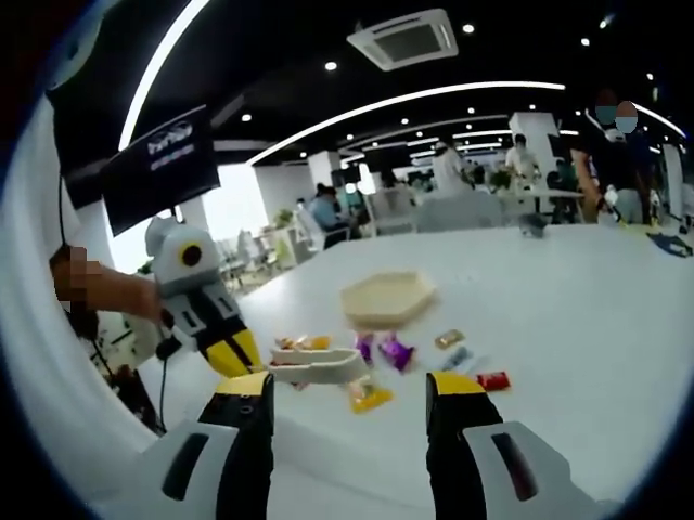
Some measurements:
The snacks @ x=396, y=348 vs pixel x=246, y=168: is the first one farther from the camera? no
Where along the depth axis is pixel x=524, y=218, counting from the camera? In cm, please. 68.7
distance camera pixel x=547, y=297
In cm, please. 33.3
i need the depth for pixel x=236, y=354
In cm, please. 17.5
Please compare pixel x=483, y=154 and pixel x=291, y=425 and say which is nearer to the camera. pixel x=291, y=425
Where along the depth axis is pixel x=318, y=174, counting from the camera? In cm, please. 592.4
